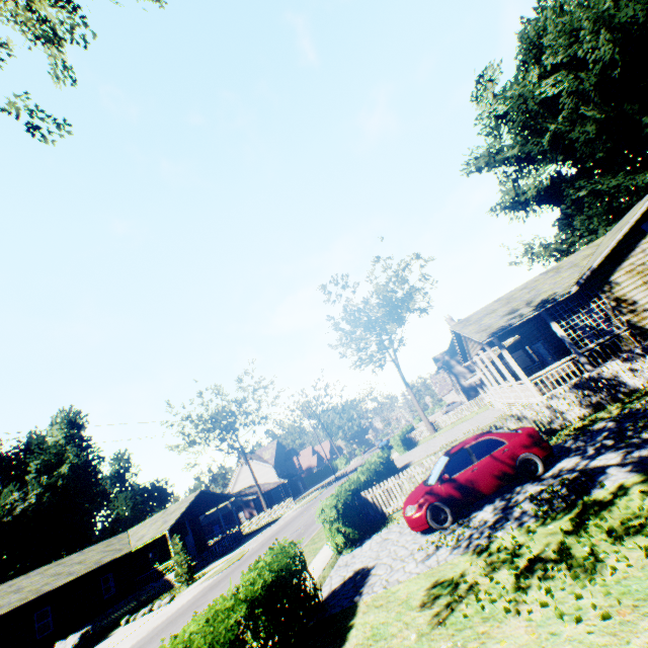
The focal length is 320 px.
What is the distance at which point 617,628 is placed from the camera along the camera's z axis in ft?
12.6

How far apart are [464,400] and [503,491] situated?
43.4 meters

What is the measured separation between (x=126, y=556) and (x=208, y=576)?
1289 centimetres

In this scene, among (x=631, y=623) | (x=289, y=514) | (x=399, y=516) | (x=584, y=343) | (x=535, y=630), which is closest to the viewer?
(x=631, y=623)

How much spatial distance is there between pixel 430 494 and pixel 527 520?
2.78 meters

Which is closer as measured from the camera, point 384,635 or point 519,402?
point 384,635

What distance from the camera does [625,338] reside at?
1509 centimetres

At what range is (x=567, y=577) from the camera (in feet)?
16.5

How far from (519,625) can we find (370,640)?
2983 mm

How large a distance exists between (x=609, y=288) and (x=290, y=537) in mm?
23273

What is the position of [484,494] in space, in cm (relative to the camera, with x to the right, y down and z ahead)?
(467, 497, 943)

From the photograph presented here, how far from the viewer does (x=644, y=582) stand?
13.9 feet

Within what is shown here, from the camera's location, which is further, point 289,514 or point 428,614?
point 289,514

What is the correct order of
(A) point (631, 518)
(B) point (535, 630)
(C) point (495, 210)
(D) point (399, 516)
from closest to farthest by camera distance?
(B) point (535, 630) → (A) point (631, 518) → (D) point (399, 516) → (C) point (495, 210)

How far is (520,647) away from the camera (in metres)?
4.27

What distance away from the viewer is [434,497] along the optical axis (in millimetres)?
9562

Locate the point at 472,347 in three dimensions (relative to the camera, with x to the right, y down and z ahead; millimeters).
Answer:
(9793, 1571, 21391)

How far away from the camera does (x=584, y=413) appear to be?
12.5m

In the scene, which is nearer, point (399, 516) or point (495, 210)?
point (399, 516)

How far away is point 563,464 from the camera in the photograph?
933cm

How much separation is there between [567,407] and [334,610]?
1106 cm

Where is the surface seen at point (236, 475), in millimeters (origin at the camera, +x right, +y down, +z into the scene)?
(-17038, 29447, 63031)

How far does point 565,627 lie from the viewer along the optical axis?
420 cm
